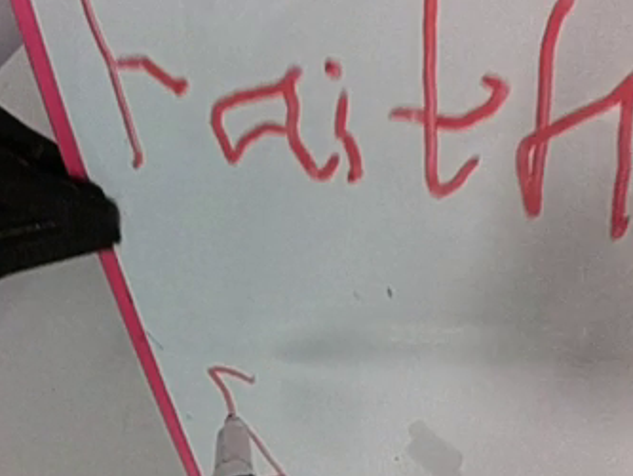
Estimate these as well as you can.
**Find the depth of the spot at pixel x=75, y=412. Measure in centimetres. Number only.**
33.7

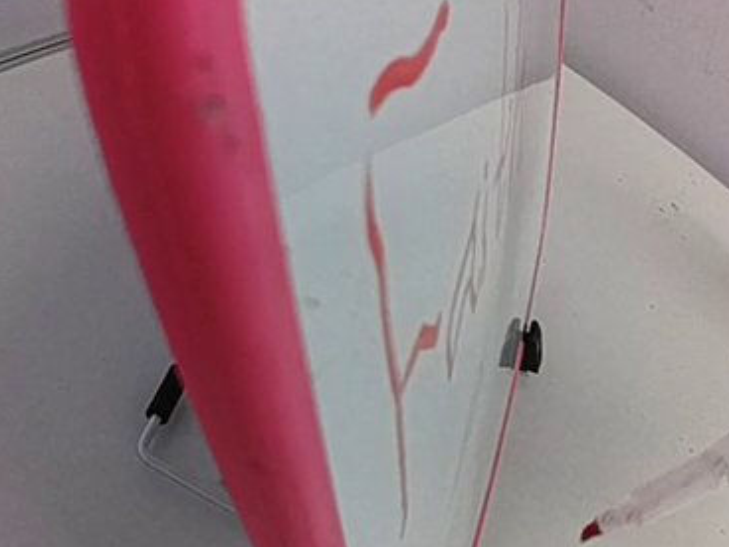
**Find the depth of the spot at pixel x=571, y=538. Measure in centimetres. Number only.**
31.1

